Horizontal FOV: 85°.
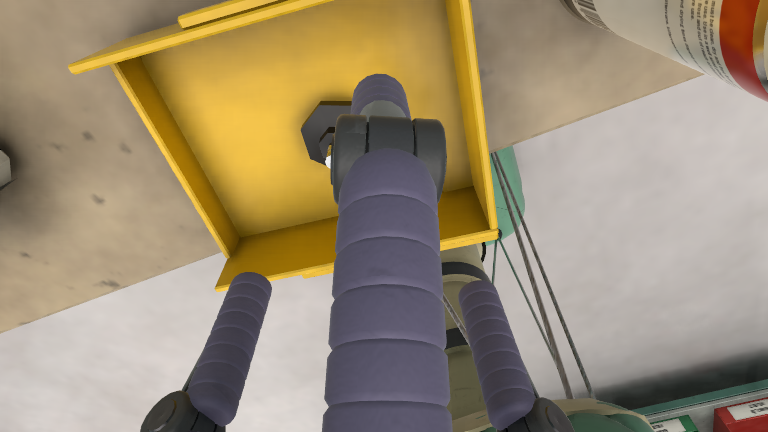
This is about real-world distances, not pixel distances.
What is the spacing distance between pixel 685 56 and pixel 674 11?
0.01 meters

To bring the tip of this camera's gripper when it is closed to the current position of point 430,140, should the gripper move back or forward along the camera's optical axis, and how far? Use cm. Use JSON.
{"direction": "back", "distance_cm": 7.1}

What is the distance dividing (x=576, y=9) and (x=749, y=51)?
4.34 inches

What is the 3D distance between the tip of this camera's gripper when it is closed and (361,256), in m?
0.08

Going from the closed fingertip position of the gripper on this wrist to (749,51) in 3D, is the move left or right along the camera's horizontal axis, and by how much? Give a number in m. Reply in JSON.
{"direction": "right", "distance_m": 0.089}

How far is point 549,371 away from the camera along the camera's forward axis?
176.5 cm

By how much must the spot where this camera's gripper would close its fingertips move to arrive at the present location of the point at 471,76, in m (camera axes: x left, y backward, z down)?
(-0.040, -0.044, -0.068)

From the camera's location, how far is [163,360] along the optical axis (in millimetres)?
1672

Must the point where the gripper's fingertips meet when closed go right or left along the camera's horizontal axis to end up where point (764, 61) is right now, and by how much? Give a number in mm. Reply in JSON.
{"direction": "right", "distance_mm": 89}

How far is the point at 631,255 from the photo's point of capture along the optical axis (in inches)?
55.70

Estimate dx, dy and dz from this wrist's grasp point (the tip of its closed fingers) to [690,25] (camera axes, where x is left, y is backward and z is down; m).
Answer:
(-0.087, 0.017, -0.062)

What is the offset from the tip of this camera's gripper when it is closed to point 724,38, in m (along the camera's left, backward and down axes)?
(-0.088, 0.027, -0.054)

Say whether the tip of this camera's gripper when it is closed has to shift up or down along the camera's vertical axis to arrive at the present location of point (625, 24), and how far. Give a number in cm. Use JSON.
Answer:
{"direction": "up", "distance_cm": 7.9}

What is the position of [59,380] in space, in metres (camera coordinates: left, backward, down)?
(1.326, -1.729, 0.672)

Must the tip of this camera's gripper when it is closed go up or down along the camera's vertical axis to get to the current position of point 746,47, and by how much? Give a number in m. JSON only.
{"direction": "up", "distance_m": 0.050}

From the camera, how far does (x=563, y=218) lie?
132.3cm

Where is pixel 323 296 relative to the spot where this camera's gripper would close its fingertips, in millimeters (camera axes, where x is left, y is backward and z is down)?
(209, -1361, 273)

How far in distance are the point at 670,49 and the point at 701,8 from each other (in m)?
0.03

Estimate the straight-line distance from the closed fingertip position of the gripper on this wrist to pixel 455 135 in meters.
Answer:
0.13

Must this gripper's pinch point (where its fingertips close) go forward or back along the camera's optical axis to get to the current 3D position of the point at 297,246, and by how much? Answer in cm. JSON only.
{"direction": "forward", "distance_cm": 12.0}
